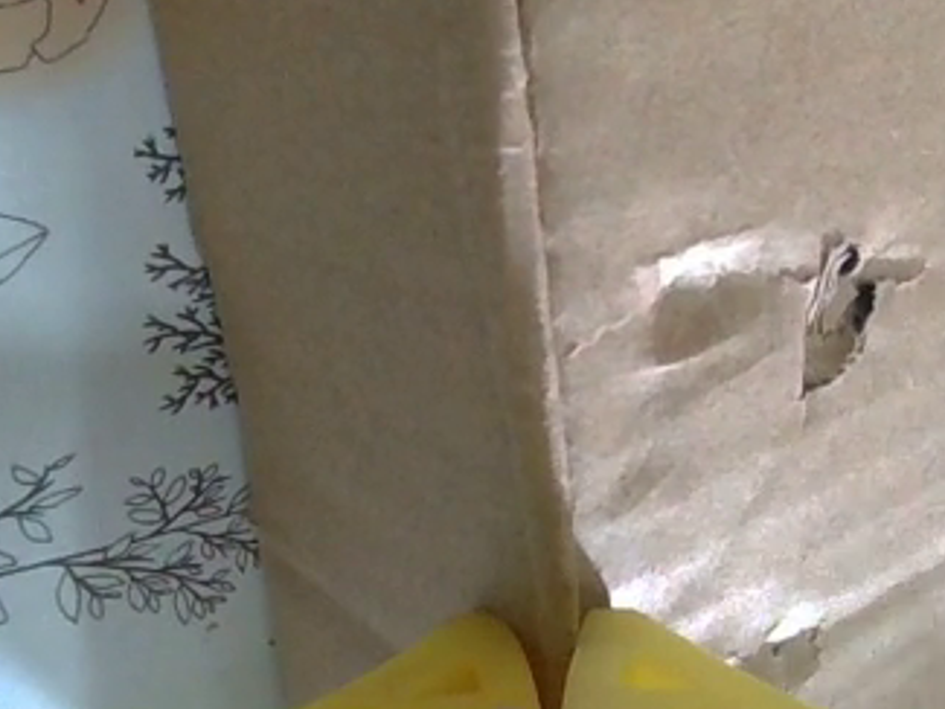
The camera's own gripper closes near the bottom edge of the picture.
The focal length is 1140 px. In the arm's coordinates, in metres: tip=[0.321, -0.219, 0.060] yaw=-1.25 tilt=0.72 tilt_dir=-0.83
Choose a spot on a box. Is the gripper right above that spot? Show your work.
Box: at (812, 47)
Spot straight below the gripper: (421, 592)
Error right in the picture ≈ 0.054 m
Error up in the picture ≈ 0.051 m
Picture right, in the arm's axes = (cos(yaw), sin(yaw)) = (cos(-1.25), sin(-1.25)) = (0.315, -0.949)
Picture up, in the arm's axes = (-sin(yaw), cos(yaw)) = (0.949, 0.315)
Move = error right · picture right + error up · picture up = 0.054 · (0.315, -0.949) + 0.051 · (0.949, 0.315) = (0.065, -0.035) m
Goal = tip + move = (0.321, -0.219) + (0.065, -0.035) = (0.386, -0.254) m
Length of the move = √(0.065² + (-0.035)²) = 0.074 m
Lined up (within 0.02 m)? 0.074 ≥ 0.02, so no
